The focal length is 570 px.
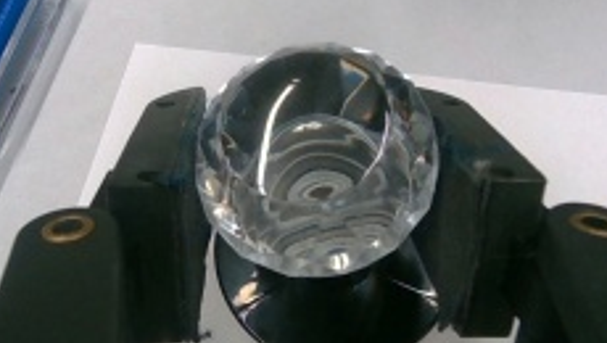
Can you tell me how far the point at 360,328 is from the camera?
0.104 m

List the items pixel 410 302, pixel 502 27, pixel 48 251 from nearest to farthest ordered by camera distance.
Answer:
pixel 48 251 → pixel 410 302 → pixel 502 27

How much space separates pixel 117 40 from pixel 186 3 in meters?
0.023

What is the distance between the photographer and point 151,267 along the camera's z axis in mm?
79

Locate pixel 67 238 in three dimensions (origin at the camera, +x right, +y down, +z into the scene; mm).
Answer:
(-30, 9, 71)

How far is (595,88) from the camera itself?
0.149 meters

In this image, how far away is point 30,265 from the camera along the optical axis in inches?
2.58

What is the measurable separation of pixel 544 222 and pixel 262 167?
0.117 feet

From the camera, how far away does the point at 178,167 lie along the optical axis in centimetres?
7.7

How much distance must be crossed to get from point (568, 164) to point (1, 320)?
129 millimetres

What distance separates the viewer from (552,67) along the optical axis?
0.499 ft

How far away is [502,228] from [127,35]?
0.133 m

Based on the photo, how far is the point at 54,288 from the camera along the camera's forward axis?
0.062 m

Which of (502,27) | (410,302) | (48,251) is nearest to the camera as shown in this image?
(48,251)

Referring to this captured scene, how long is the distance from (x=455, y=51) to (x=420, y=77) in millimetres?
12

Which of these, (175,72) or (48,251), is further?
(175,72)

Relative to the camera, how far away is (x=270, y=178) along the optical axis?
7.4 cm

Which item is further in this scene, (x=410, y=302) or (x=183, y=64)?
(x=183, y=64)

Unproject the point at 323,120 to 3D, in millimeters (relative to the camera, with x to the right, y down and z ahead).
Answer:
(2, -7, 75)

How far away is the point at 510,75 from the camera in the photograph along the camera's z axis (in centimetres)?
15.2

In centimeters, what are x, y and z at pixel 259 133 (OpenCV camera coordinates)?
(-0.6, -0.5, 7.4)
